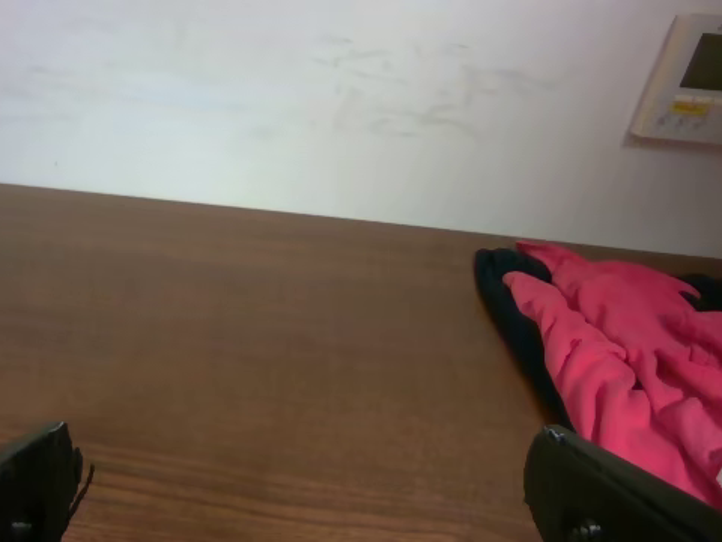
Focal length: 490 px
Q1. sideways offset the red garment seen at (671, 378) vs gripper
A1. Something like 26 centimeters to the right.

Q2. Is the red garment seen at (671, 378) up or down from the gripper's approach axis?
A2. Move down.

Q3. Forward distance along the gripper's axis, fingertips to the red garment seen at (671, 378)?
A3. It's 21 centimeters.

